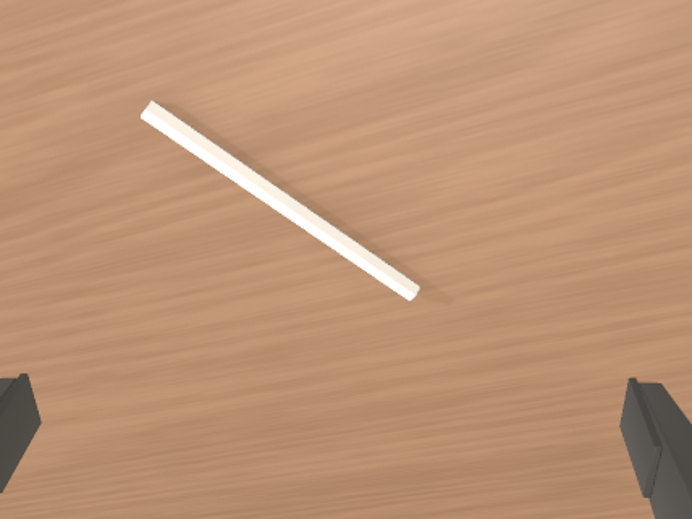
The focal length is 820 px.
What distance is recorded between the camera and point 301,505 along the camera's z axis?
0.237 m

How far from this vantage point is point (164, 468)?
0.767 feet

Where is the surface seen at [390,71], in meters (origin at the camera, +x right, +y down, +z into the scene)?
(0.008, -0.034, 0.147)

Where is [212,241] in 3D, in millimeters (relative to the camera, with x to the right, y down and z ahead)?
(-29, -4, 179)

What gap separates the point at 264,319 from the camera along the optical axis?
19.1 cm

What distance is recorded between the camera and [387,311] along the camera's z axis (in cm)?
18.4

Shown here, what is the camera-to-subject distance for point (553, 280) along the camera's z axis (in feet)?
0.564

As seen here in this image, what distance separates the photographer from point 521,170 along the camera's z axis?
15.6 cm

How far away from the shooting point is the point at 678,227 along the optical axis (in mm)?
159

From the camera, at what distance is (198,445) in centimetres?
22.5

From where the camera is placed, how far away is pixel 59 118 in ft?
0.539
